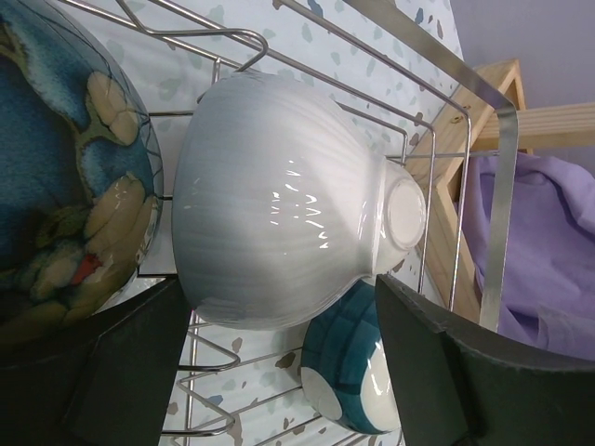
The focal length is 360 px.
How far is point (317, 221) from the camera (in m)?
0.126
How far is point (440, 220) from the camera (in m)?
0.352
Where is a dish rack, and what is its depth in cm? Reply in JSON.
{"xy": [437, 163], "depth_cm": 34.5}
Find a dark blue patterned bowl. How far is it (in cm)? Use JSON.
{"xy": [81, 180], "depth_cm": 8.0}
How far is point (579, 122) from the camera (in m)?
0.316
